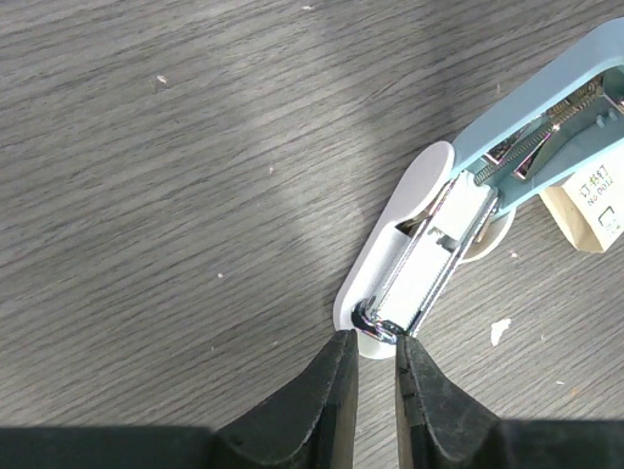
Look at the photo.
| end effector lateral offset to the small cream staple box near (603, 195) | Right 76 millimetres. |
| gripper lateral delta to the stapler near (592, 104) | Right 51 millimetres. |
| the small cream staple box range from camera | 174 millimetres. |
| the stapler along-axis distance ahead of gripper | 27 millimetres. |
